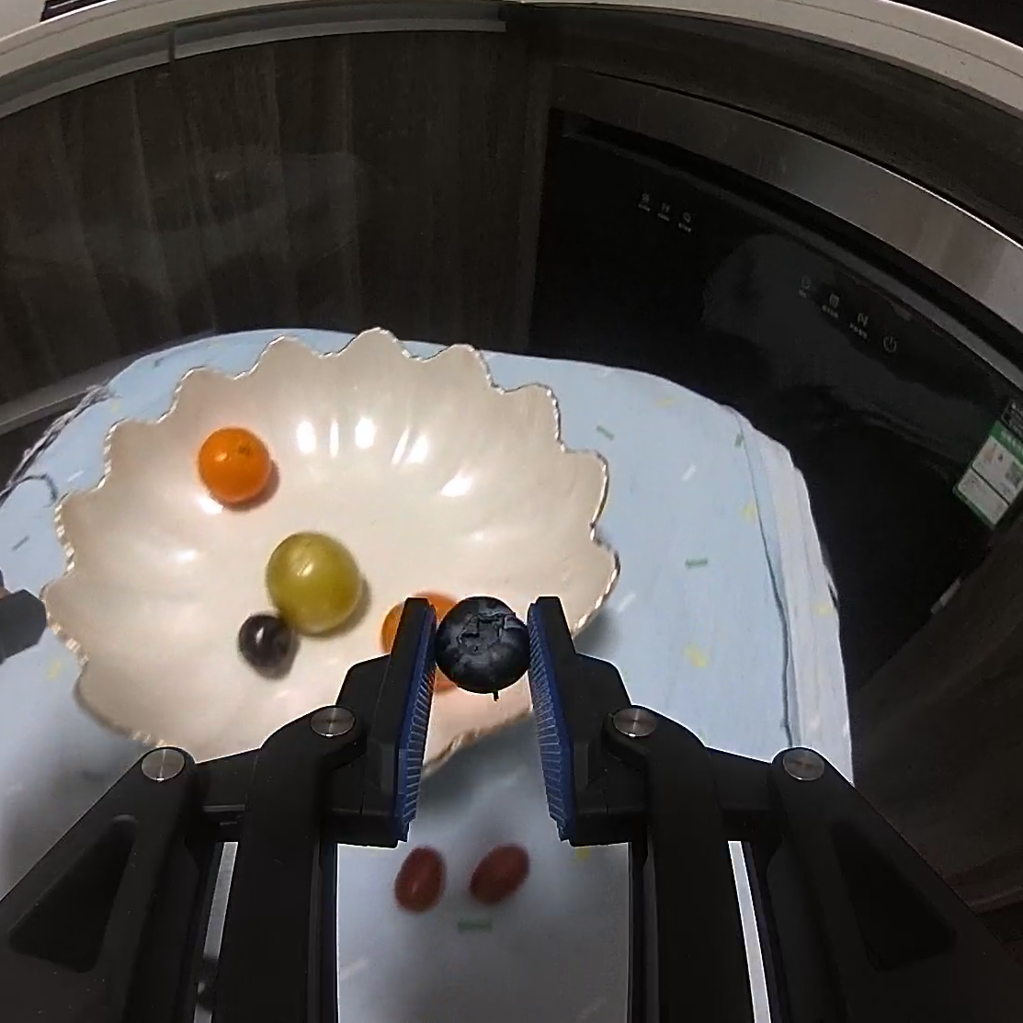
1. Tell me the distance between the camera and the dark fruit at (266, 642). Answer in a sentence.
Seen from the camera, the dark fruit at (266, 642) lies at a depth of 24.3cm.
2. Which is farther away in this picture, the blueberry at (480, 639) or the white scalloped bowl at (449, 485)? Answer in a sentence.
Comparing how far the blueberry at (480, 639) and the white scalloped bowl at (449, 485) are from the camera, the farther is the white scalloped bowl.
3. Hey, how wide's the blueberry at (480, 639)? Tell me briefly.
The width of the blueberry at (480, 639) is 2.1cm.
